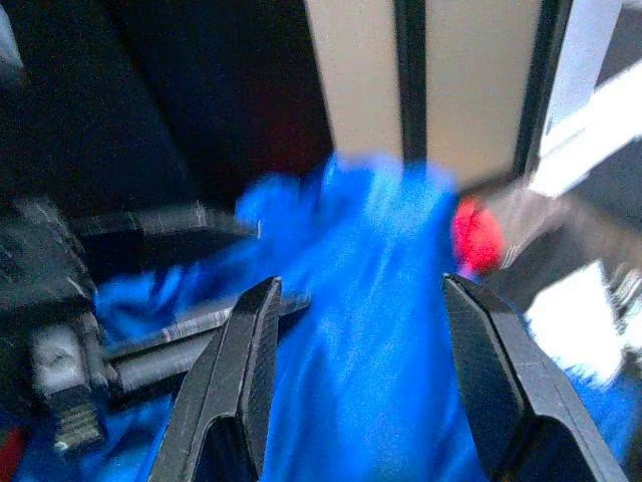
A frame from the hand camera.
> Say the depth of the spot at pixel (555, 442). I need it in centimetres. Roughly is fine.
7
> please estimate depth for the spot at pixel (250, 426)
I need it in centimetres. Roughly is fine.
7
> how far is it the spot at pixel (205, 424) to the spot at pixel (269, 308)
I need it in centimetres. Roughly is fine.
3
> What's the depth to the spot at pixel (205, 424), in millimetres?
65
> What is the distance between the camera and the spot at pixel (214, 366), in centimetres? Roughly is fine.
8
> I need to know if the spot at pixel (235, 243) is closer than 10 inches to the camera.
Yes
